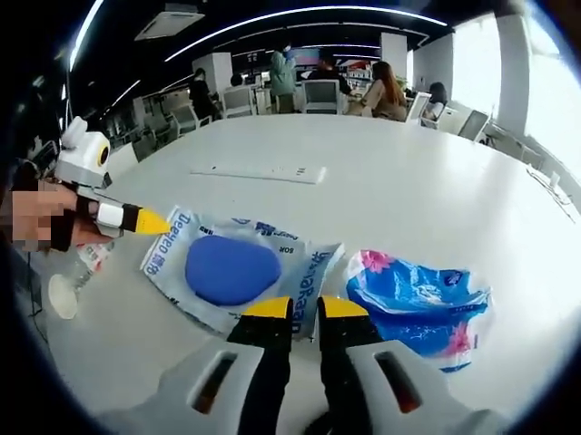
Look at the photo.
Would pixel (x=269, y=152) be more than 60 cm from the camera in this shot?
No

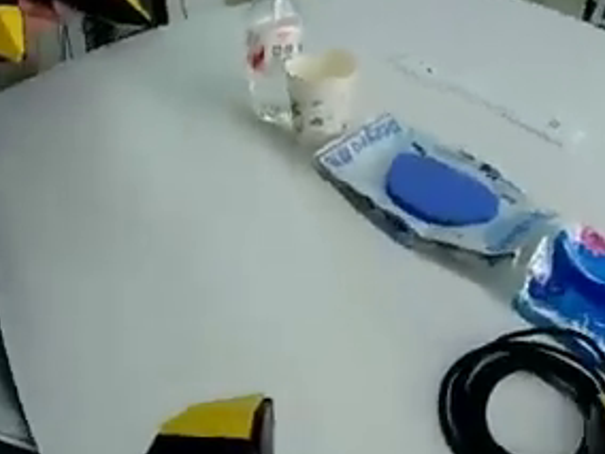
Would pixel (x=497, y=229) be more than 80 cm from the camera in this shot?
No

